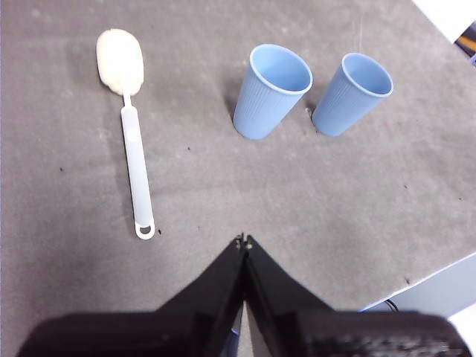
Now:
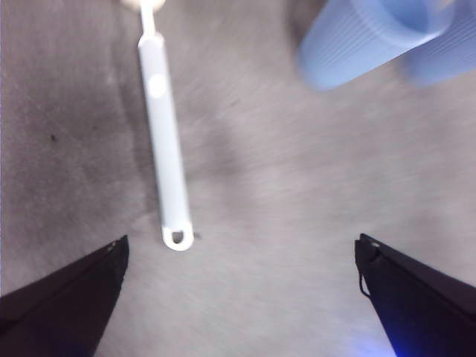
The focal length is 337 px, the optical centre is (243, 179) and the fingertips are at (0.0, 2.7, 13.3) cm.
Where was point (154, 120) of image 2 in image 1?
[130, 155]
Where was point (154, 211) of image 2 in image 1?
[128, 214]
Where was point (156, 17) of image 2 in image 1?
[133, 98]
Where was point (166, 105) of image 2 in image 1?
[139, 146]
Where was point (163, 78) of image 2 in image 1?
[138, 131]
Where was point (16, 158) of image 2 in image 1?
[36, 180]
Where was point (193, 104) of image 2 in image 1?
[158, 149]
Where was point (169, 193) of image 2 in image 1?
[139, 201]
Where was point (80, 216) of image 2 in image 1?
[76, 216]
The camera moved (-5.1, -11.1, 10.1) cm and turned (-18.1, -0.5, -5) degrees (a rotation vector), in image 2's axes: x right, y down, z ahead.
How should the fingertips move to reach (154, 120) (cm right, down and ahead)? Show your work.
Same point in image 1: (130, 155)
Lens distortion: small
With the camera's turn undone = (130, 155) rotated by (18.1, 0.5, 5) degrees = (132, 31)
Disparity in y = 31 - 120 = -89 px
Pixels from centre = 31 - 179 = -148 px
Depth = (focal length * move down - pixels from centre * move ahead) / disparity = (337 * (-11.1) - (-148) * 10.1) / (-89) = (-3740.7 - (-1494.8)) / (-89) = -2245.9 / (-89) = 25.2 cm
Right of the camera = (x - centre x) * depth / focal length = (154 - 243) * 25.2 / 337 = -6.7 cm
Down from the camera = (y - centre y) * depth / focal length = (120 - 179) * 25.2 / 337 = -4.4 cm
Offset = (right, down, depth) - fingertips = (-6.7, -4.4, 25.2) - (0.0, 2.7, 13.3) = (-6.7, -7.1, 11.9) cm
Between the fingers? no
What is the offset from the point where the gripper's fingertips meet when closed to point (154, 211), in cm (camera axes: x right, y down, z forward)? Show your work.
Same point in image 1: (128, 214)
Lens distortion: small
With the camera's turn undone = (128, 214) rotated by (18.1, 0.5, 5) degrees = (131, 96)
Disparity in y = 96 - 211 = -115 px
Pixels from centre = 96 - 179 = -83 px
Depth = (focal length * move down - pixels from centre * move ahead) / disparity = (337 * (-11.1) - (-83) * 10.1) / (-115) = (-3740.7 - (-838.3)) / (-115) = -2902.4 / (-115) = 25.2 cm
Right of the camera = (x - centre x) * depth / focal length = (154 - 243) * 25.2 / 337 = -6.7 cm
Down from the camera = (y - centre y) * depth / focal length = (211 - 179) * 25.2 / 337 = 2.4 cm
Offset = (right, down, depth) - fingertips = (-6.7, 2.4, 25.2) - (0.0, 2.7, 13.3) = (-6.7, -0.3, 11.9) cm
Between the fingers? no
